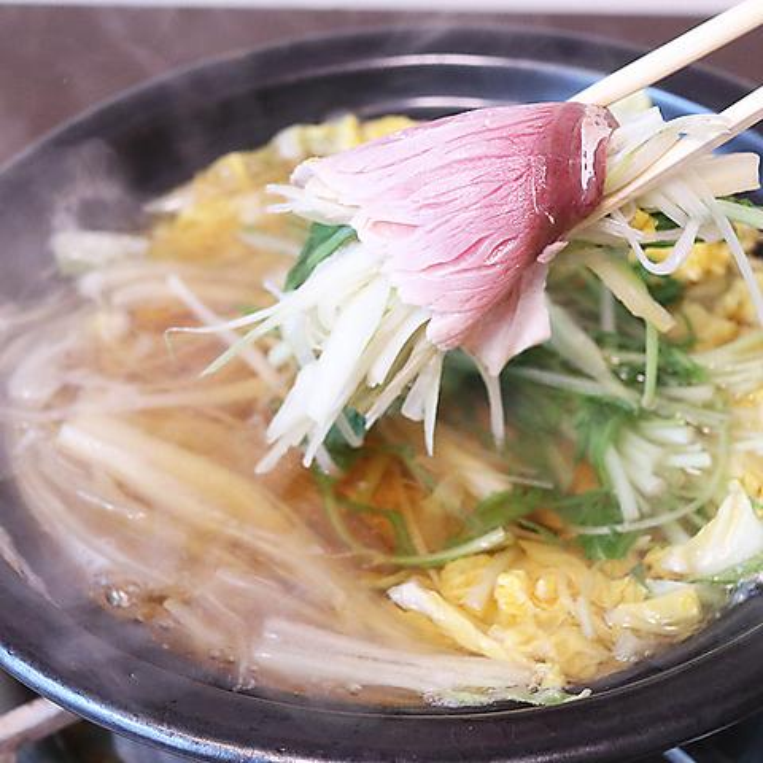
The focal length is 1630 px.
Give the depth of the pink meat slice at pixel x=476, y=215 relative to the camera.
~38.6 cm

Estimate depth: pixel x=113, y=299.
~50.8 cm

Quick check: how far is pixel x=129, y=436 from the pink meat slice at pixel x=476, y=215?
~13.0 cm

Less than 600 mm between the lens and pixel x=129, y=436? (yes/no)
yes

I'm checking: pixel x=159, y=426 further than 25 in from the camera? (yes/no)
no

